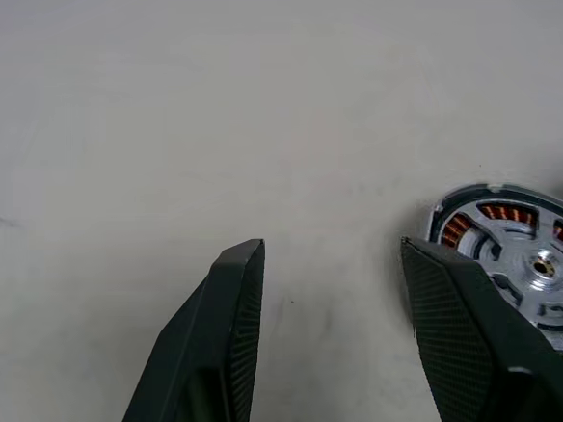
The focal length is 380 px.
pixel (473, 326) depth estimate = 6.2 cm
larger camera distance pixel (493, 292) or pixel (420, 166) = pixel (420, 166)
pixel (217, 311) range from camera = 6.7 cm
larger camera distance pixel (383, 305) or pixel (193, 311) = pixel (383, 305)
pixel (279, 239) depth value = 15.6 cm
